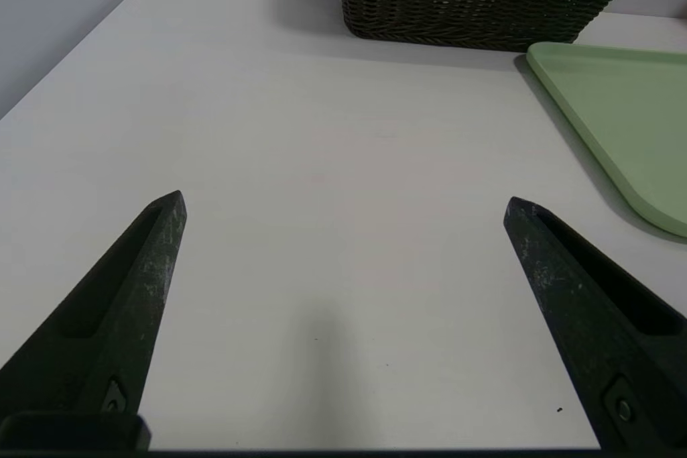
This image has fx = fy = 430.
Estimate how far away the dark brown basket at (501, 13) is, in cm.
41.0
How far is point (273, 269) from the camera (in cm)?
22.3
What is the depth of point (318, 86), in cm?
36.4
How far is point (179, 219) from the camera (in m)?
0.117
